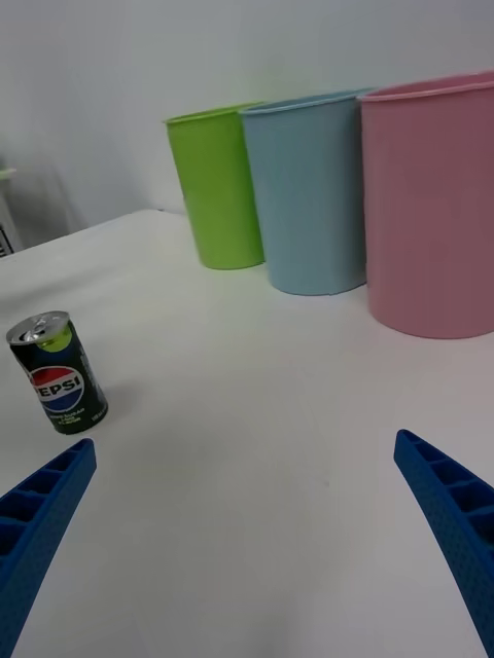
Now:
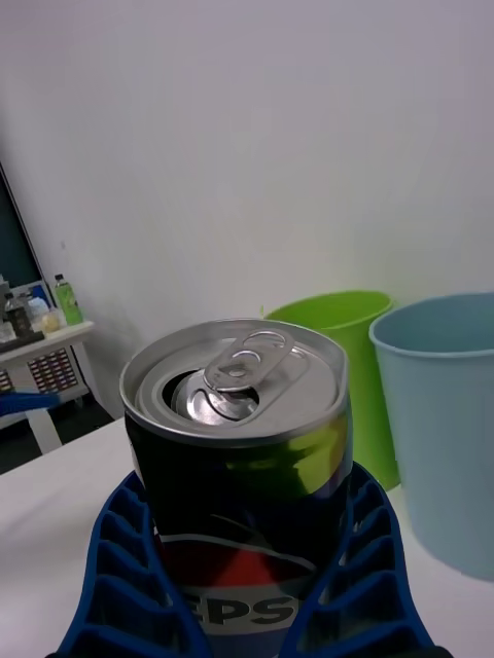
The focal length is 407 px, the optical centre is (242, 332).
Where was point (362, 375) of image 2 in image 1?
[240, 160]
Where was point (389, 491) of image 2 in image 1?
[261, 265]
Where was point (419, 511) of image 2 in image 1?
[271, 257]
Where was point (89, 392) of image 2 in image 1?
hidden
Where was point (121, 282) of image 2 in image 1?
[45, 126]
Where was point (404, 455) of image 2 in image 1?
[261, 211]
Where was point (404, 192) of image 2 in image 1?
[287, 1]
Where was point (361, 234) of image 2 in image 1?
[255, 48]
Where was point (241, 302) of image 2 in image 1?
[160, 133]
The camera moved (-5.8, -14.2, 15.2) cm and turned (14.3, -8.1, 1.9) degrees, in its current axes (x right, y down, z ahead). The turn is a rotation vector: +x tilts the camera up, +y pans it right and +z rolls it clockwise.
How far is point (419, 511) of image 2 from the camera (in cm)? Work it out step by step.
Same point in image 1: (271, 257)
Lens distortion: small
Corrected for the turn = (271, 257) rotated by (-14.3, 8.1, -1.9) degrees = (328, 357)
Disparity in y = 357 − 511 = -154 px
Pixels from centre = 357 − 332 = 25 px
Depth = (focal length × move down − pixels from centre × move ahead) ÷ disparity = (407 × (-14.2) − 25 × 15.2) ÷ (-154) = (-5779.4 − 380) ÷ (-154) = -6159.4 ÷ (-154) = 40.0 cm
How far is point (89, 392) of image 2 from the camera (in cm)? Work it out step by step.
Same point in image 1: hidden, so can't triangulate
Estimated depth ≈ 313.3 cm
